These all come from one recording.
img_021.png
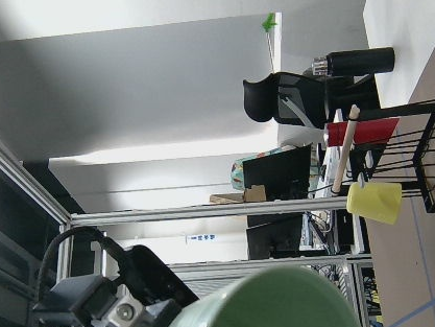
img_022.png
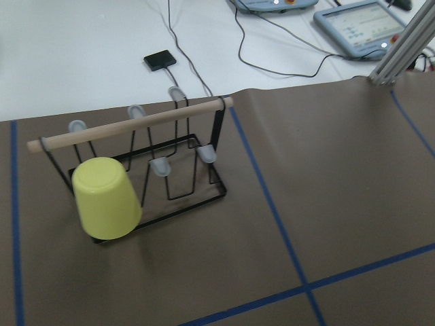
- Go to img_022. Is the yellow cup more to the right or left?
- Left
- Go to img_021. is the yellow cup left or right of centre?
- Right
